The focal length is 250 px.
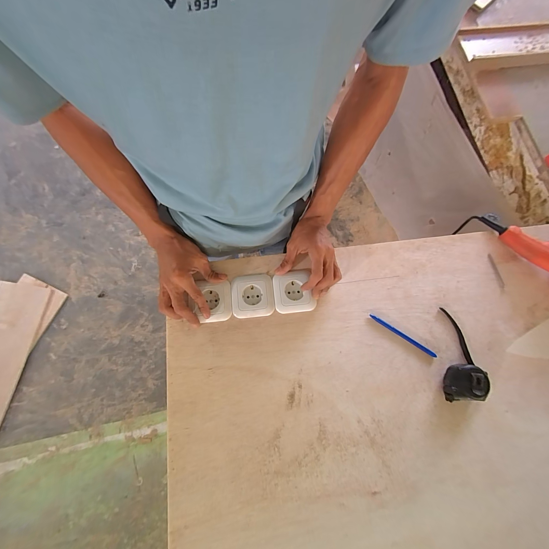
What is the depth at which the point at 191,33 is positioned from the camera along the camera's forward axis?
177 mm

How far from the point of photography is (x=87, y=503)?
103.4cm

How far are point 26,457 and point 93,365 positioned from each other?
0.422 m

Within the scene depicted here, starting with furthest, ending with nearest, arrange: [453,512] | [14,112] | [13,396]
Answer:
[13,396] > [453,512] > [14,112]

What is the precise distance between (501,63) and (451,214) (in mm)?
432

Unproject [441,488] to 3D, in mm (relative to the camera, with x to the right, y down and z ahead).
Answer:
(271, 348, 404)

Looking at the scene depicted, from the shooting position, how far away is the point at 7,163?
53.55 inches

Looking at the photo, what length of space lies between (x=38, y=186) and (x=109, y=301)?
2.562 feet

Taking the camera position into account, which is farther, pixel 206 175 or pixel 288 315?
pixel 288 315

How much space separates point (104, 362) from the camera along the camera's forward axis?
1182mm

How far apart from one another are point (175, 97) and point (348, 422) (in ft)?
1.658

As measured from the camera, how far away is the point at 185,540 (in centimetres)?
37.5

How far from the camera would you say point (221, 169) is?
0.311 m

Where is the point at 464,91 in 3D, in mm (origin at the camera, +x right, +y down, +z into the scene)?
(610, -588, 796)

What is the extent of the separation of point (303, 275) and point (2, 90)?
0.438 m

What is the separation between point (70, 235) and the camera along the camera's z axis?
1305mm

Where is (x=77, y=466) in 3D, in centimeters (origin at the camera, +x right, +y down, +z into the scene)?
(-84.9, 82.7, 107.0)

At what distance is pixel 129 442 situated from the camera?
1.100 meters

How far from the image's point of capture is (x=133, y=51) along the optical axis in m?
0.186

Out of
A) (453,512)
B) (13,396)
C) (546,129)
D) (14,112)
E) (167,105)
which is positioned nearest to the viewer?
(167,105)

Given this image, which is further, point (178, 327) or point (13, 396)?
point (13, 396)

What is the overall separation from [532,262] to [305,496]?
0.596 metres
